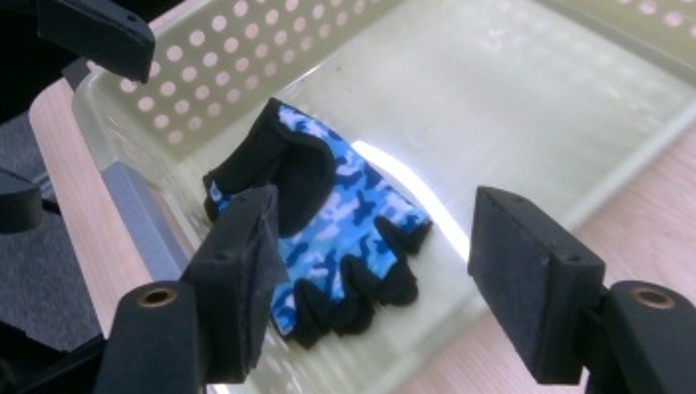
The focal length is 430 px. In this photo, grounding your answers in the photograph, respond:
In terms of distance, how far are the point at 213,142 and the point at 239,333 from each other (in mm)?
230

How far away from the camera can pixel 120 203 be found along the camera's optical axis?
0.17 m

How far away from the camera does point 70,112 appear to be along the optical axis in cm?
33.1

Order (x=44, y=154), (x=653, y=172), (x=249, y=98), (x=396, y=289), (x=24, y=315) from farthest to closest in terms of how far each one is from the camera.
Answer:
(x=24, y=315) > (x=44, y=154) > (x=249, y=98) > (x=653, y=172) > (x=396, y=289)

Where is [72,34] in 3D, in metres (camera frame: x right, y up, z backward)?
(-0.097, 0.057, -0.146)

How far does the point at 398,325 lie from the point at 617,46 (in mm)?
209

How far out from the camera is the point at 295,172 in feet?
0.72

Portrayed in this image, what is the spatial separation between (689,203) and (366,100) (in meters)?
0.18

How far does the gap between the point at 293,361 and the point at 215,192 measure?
0.317 feet

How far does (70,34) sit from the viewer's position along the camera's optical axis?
0.15 metres

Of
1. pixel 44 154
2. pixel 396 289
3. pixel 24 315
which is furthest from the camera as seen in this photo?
pixel 24 315

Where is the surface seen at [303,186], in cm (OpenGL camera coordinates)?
(-2.3, 0.6, -21.7)

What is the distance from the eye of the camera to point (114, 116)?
22.6 centimetres

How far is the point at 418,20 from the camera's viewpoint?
0.30m

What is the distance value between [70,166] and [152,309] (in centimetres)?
29.9

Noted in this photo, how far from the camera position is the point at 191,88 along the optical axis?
0.25 meters

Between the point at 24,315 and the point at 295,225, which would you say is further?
the point at 24,315

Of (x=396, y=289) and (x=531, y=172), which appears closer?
(x=396, y=289)

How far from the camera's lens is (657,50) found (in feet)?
0.82

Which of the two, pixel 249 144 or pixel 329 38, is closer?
pixel 249 144

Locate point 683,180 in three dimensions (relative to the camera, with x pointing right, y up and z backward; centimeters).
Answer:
(16.6, 0.8, -21.8)

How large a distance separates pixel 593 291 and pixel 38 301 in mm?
1226

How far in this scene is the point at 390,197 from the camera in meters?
0.22
